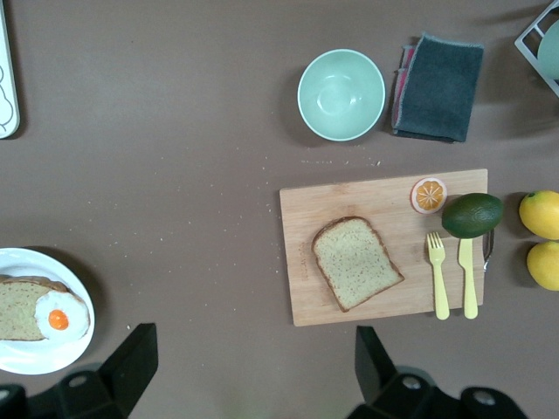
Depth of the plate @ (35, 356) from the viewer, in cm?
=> 56.5
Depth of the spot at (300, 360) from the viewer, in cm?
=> 60.6
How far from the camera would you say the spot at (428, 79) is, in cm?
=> 48.0
